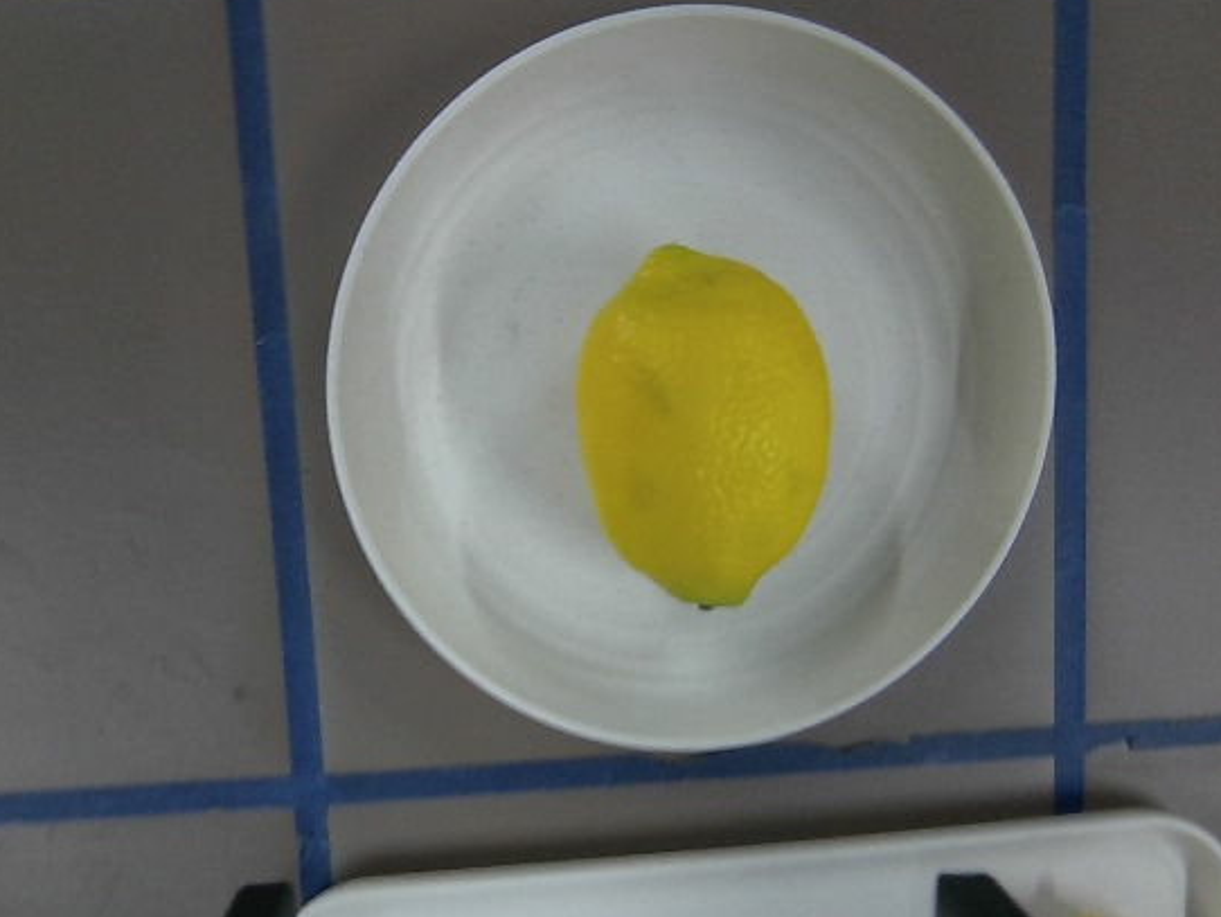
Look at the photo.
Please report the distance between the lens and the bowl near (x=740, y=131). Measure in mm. 292
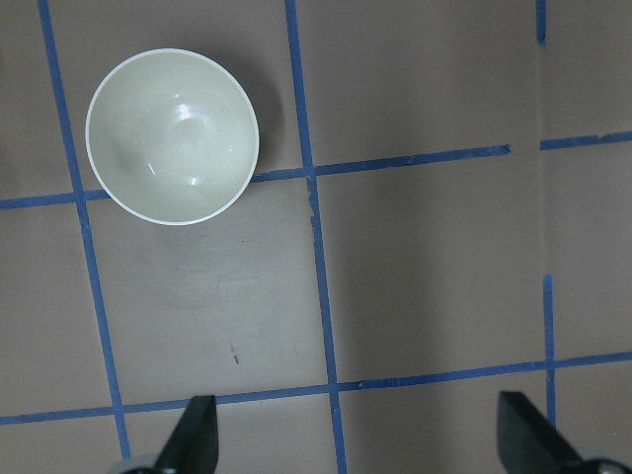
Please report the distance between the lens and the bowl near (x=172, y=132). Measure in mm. 465
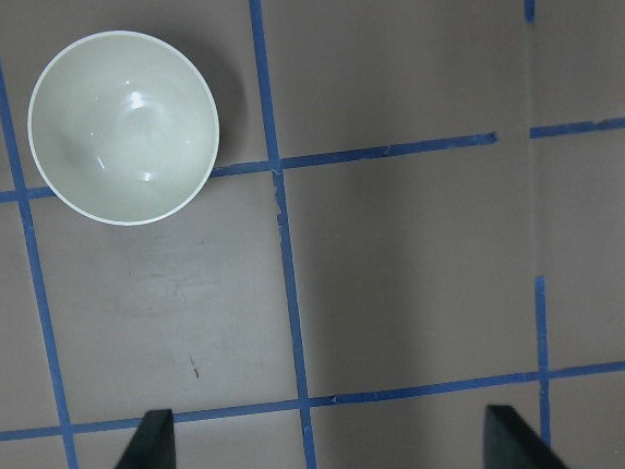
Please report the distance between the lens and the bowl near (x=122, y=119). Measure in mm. 464
